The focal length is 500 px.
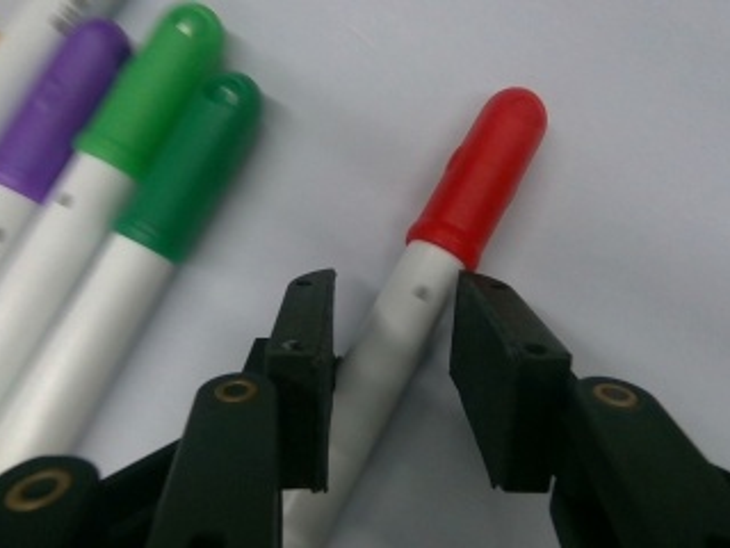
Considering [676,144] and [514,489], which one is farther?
[676,144]

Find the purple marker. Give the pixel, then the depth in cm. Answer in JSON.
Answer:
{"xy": [55, 103], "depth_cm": 11.1}

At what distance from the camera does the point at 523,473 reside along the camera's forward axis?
0.245 ft

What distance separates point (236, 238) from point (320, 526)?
0.217ft

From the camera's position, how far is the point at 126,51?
0.120m

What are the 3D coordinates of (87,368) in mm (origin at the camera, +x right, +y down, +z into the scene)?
(-58, 20, 101)

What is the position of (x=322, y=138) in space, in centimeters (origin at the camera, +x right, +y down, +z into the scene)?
(-1.1, -3.5, 12.7)

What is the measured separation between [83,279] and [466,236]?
0.087 m

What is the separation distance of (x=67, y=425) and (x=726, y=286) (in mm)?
156

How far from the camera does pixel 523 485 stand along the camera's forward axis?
0.075m

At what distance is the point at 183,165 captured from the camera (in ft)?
0.363

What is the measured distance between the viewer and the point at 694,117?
136 mm

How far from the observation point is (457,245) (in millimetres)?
116

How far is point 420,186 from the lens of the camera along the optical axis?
0.414ft

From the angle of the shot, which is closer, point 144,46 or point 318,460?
point 318,460

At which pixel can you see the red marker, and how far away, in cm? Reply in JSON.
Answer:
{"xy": [480, 172], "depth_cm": 11.9}

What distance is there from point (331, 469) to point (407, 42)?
0.110m

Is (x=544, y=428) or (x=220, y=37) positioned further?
(x=220, y=37)

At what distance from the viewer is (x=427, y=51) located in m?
0.135
